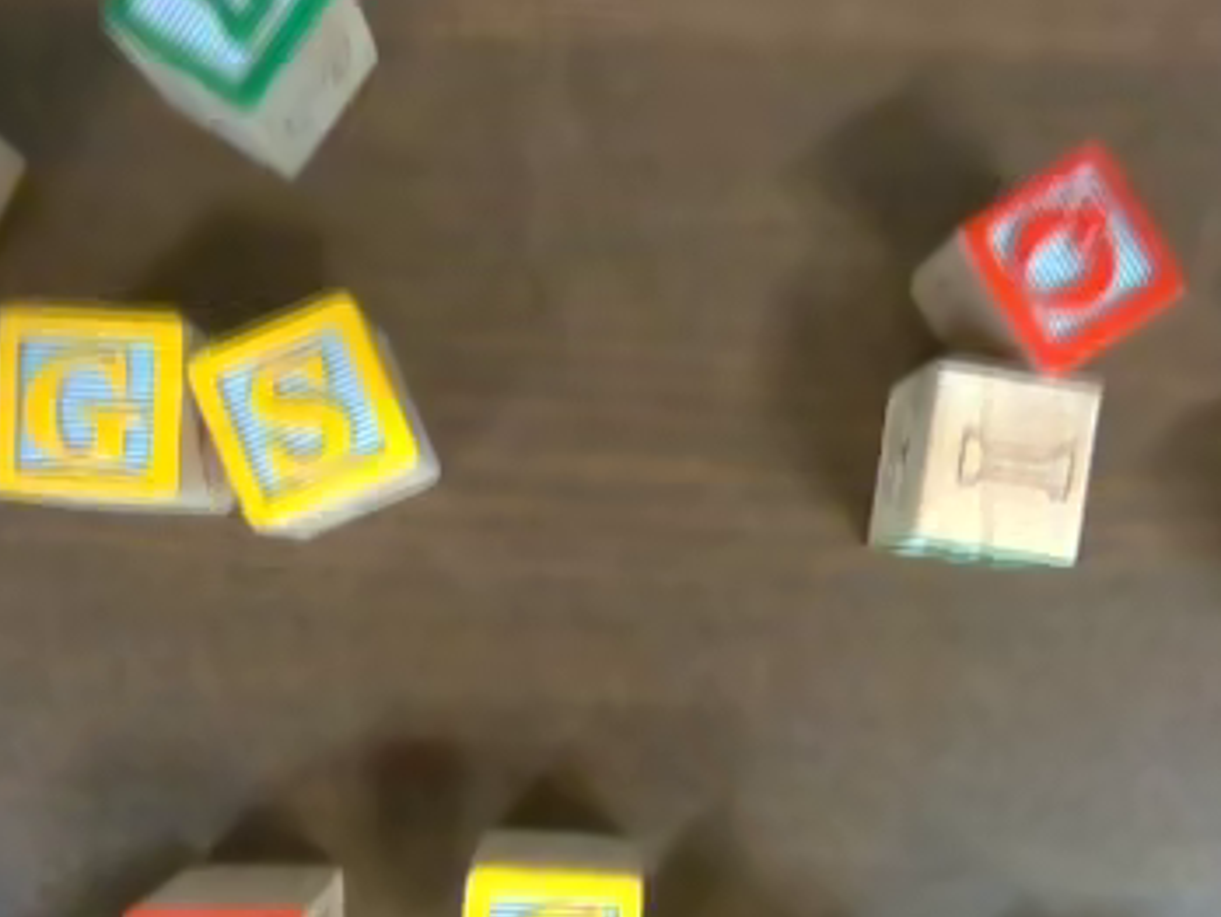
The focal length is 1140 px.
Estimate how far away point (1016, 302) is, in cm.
19.5
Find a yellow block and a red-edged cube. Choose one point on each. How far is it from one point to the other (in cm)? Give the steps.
Yellow block: pixel (85, 425), depth ≈ 18.7 cm
Red-edged cube: pixel (1051, 278), depth ≈ 19.5 cm
Gap across the image ≈ 16.4 cm
Depth gap = 19.5 − 18.7 = 0.8 cm
Straight-line distance = √(gap across the image² + depth gap²) = √(16.4² + 0.8²) = 16.4 cm
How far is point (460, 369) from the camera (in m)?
0.220
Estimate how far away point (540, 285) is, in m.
0.221
